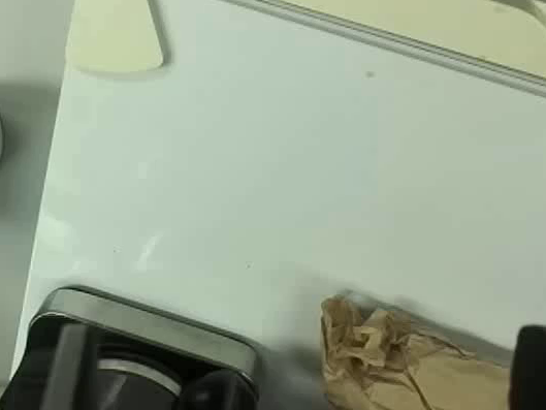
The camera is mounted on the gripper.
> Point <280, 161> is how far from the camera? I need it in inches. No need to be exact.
22
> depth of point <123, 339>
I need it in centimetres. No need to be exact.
60
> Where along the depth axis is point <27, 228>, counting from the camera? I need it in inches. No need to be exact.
30
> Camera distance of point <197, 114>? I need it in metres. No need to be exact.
0.56
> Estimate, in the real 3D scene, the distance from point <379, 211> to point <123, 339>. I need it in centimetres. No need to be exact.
23
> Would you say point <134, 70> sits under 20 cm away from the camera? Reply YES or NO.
NO
